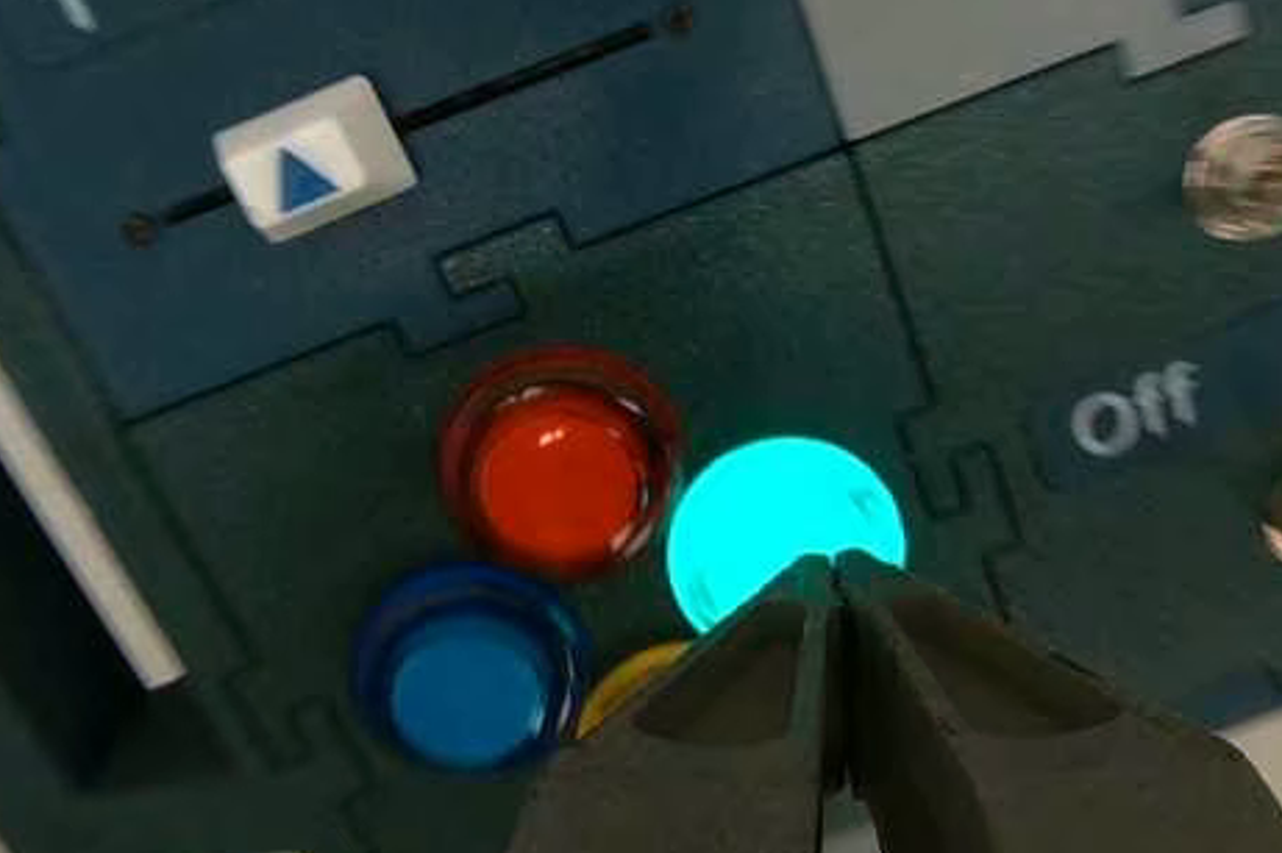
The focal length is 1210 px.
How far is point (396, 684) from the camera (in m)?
0.16
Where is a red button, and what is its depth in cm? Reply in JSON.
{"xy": [557, 445], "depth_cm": 15.2}
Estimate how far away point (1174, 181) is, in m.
0.16
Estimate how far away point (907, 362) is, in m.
0.16
